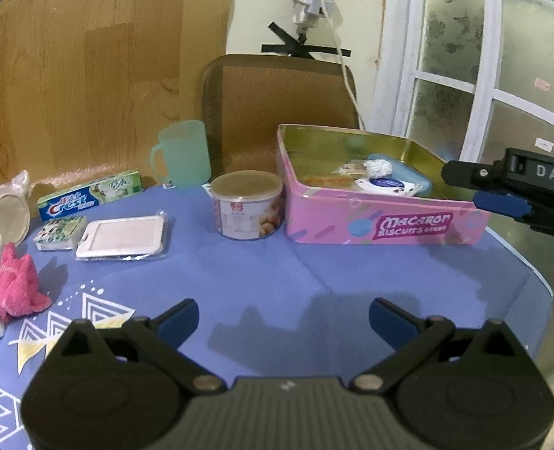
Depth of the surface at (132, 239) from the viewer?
About 274 mm
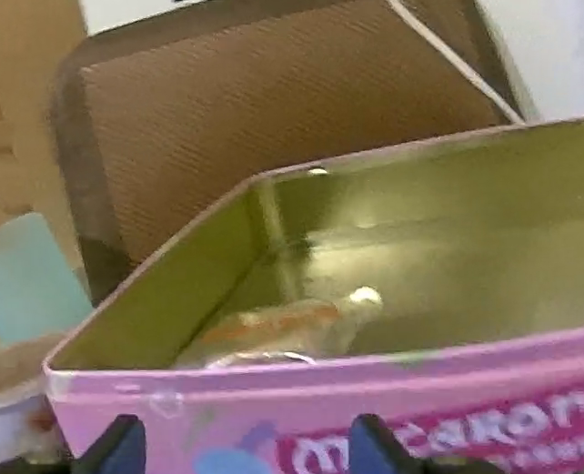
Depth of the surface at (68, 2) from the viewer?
About 503 mm
